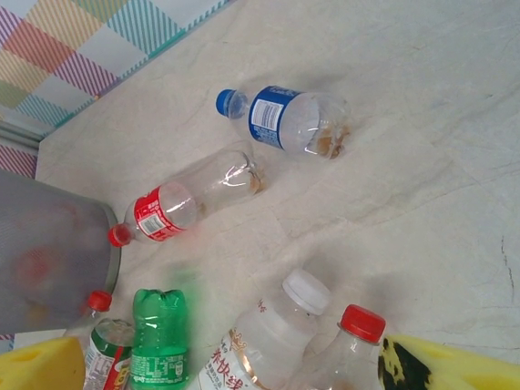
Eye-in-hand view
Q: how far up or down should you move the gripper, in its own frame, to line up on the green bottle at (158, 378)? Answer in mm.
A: Offset is 237mm down.
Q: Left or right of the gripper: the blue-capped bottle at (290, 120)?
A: For the blue-capped bottle at (290, 120), it's right.
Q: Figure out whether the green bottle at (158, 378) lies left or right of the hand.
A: Left.
